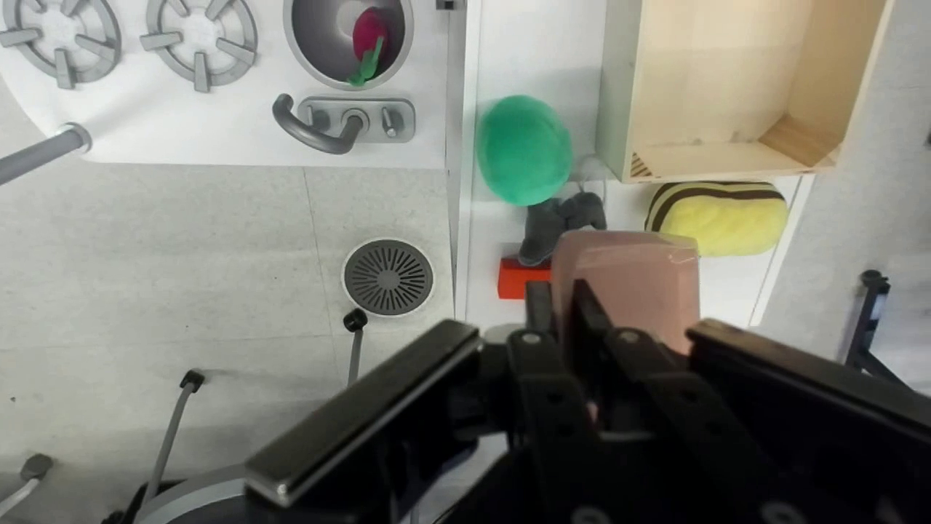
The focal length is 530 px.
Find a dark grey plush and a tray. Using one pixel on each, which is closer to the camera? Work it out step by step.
Dark grey plush: at (545, 223), depth ≈ 37.4 cm
Tray: at (632, 273), depth ≈ 18.3 cm
Comparison: 18.3 < 37.4
Closer to the camera: tray
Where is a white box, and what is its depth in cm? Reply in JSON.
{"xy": [537, 54], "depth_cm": 34.1}
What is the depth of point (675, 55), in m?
0.35
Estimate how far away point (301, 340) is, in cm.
150.5
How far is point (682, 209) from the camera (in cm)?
35.0
